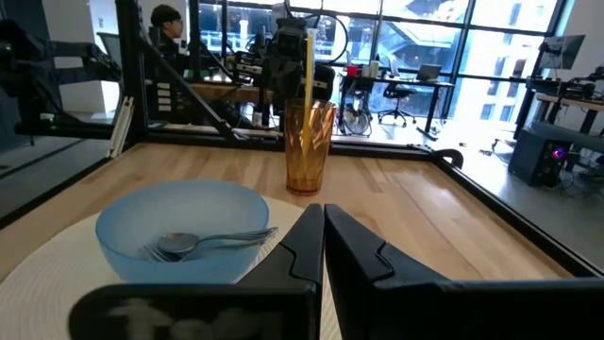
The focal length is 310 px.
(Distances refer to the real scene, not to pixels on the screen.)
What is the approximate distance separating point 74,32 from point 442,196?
395.3 cm

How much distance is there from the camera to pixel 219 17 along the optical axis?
383.7 centimetres

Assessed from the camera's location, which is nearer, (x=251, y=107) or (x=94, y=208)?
(x=94, y=208)

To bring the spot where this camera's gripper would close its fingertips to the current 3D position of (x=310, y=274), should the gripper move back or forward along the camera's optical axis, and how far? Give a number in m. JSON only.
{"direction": "back", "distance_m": 0.048}

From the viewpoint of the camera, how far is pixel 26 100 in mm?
691

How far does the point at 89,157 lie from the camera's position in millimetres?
615

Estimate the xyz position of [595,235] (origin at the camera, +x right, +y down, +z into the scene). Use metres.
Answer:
(2.094, 0.481, 2.165)

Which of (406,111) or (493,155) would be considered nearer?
(493,155)

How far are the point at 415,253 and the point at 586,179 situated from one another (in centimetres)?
360.2

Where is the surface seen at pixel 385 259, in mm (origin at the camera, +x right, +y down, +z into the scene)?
(19, 20, 68)

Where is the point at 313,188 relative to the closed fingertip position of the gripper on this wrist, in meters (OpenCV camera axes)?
(0.013, 0.017, 0.429)

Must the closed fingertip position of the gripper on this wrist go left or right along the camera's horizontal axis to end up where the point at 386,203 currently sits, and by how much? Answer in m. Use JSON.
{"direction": "right", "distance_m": 0.139}

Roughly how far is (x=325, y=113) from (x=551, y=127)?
11.400ft

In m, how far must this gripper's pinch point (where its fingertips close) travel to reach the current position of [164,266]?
0.204

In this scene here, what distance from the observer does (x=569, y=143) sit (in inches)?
110.19

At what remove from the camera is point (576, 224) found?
2292mm

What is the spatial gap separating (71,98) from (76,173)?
3.931 metres

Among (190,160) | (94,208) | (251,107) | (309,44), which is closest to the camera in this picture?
(309,44)

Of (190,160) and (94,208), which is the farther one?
(190,160)

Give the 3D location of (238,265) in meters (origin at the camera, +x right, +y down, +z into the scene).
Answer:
(-0.060, 0.094, 0.294)

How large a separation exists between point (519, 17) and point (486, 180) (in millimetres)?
2866

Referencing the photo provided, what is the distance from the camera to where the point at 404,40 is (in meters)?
4.402

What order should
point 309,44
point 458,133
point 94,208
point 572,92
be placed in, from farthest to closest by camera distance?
point 458,133, point 572,92, point 94,208, point 309,44

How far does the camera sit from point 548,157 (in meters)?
2.852

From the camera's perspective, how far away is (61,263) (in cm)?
33.3

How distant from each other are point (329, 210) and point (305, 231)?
0.022 m

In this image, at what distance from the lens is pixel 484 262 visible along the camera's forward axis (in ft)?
1.315
